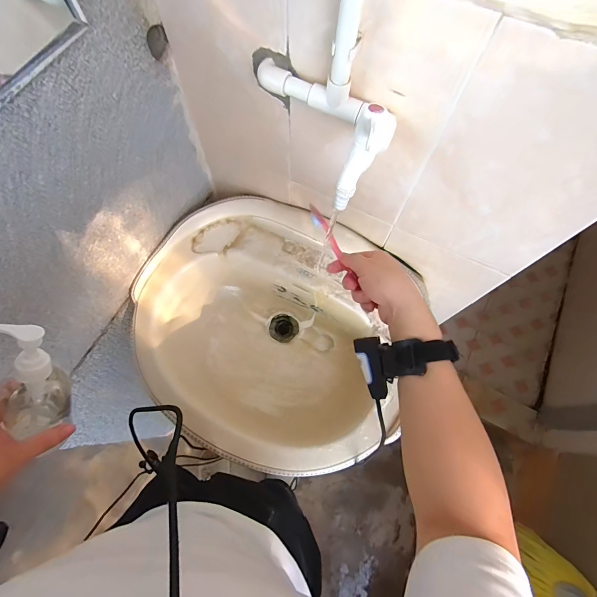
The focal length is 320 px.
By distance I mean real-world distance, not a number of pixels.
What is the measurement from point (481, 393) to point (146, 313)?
125.5 centimetres

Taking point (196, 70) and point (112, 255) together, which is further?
point (112, 255)

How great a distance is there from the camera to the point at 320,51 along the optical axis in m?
0.351

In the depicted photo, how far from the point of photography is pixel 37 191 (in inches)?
14.98

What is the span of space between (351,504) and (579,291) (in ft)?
4.369

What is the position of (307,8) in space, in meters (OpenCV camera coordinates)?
(0.009, -0.294, 0.322)

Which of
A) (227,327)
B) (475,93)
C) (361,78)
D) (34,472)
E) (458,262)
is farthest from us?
(34,472)

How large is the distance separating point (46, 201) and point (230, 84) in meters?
0.291

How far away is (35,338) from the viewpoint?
282 millimetres

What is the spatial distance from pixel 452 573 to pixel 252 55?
55.2 centimetres

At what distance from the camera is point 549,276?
4.882 ft

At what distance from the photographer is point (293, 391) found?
25.57 inches

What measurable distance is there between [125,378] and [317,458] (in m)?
0.501

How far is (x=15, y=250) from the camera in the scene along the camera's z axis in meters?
0.388

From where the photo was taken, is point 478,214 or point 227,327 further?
point 227,327

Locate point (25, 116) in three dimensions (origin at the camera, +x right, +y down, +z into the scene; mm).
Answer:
(-287, -191, 335)

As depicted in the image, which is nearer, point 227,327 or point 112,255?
point 112,255

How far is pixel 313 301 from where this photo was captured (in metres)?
0.651

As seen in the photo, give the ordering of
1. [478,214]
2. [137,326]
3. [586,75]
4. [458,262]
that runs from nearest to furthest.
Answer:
[586,75] < [478,214] < [458,262] < [137,326]

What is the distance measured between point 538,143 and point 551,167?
3.3 centimetres

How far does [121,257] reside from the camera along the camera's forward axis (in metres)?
0.557

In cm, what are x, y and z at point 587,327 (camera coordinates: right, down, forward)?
(116.4, 11.7, 127.9)

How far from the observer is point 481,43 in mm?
278
